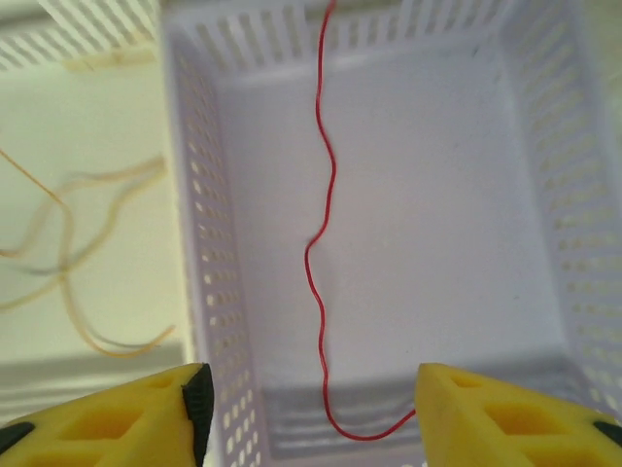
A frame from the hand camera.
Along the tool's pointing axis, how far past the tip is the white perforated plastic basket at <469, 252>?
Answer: 7.4 inches.
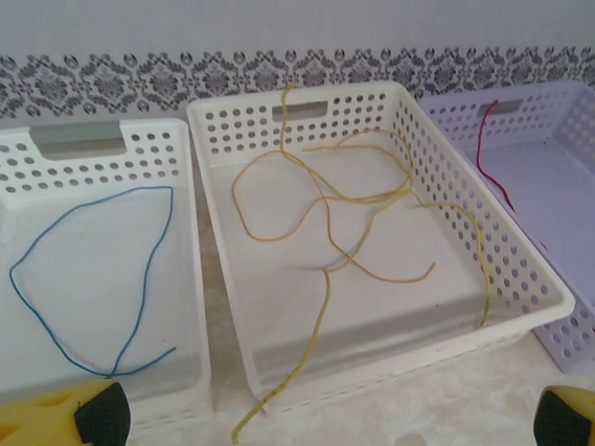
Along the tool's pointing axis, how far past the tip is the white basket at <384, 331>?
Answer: 9.3 inches.
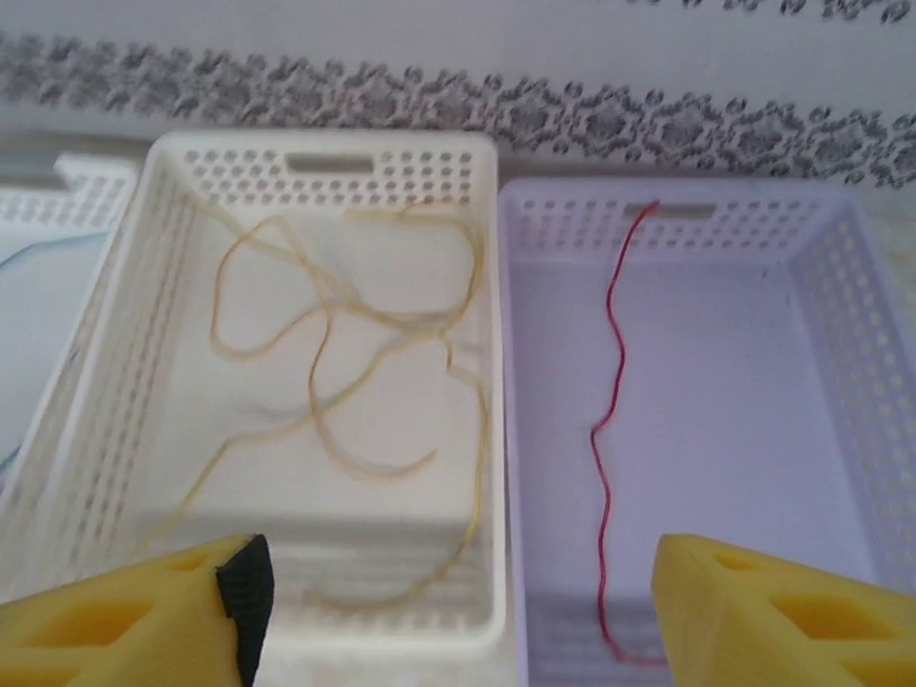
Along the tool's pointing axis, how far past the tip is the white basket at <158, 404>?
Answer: 11.1 inches.
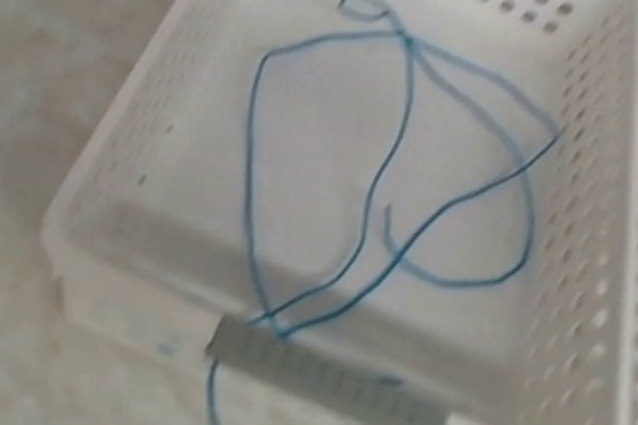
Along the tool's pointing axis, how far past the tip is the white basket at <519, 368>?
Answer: 7.8 inches.
